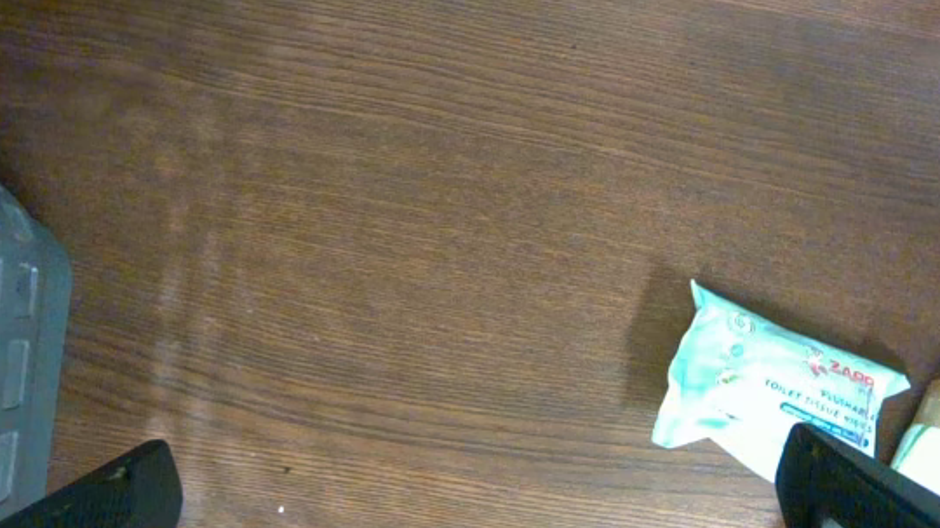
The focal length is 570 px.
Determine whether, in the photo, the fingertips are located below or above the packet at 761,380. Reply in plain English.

In the photo, the fingertips are below the packet at 761,380.

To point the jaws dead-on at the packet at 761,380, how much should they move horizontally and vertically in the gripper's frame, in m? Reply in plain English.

The gripper should go 0.14 meters right and 0.09 meters down.

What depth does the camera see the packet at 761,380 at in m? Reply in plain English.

Looks like 0.27 meters.

